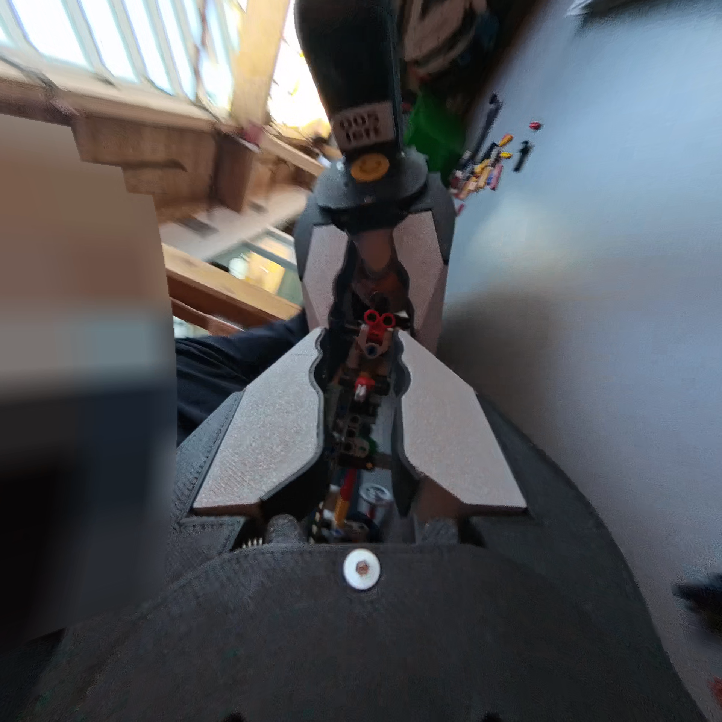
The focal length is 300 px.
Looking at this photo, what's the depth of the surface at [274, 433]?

approx. 8.0 centimeters

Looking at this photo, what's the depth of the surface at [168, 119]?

approx. 326.3 centimeters

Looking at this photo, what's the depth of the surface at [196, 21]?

approx. 393.4 centimeters

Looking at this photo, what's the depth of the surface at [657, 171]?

approx. 12.8 centimeters

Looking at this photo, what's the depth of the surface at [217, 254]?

approx. 402.9 centimeters

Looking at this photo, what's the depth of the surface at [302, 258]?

approx. 18.7 centimeters

